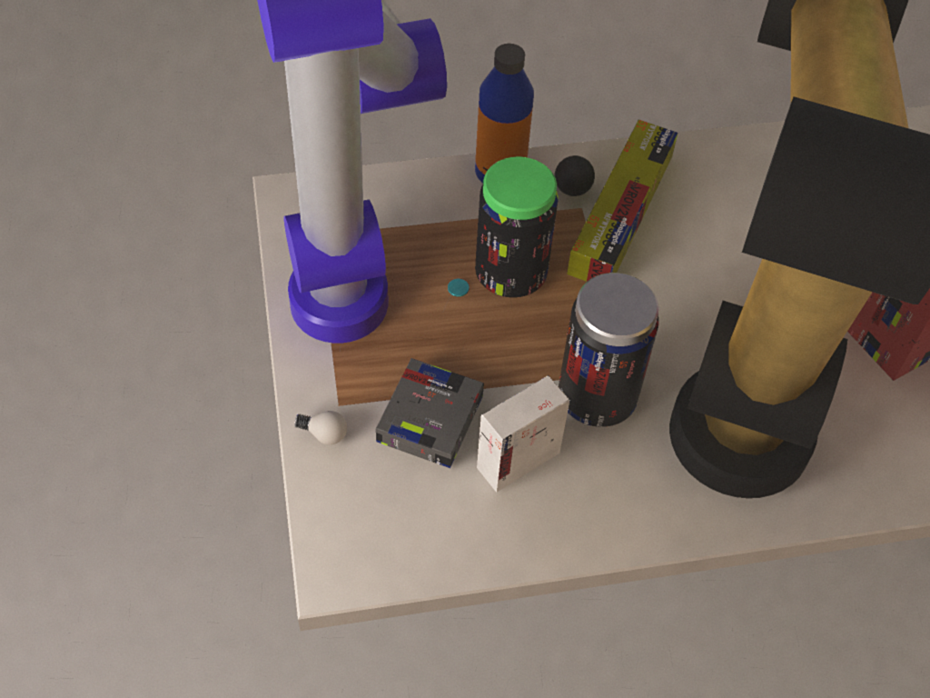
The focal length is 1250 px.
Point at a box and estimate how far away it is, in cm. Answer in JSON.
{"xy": [622, 202], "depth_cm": 128.5}
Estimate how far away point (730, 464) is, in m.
1.120
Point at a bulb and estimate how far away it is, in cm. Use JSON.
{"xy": [323, 426], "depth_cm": 113.6}
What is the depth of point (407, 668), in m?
1.723
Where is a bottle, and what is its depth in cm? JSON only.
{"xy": [504, 110], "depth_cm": 124.7}
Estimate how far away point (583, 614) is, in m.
1.775
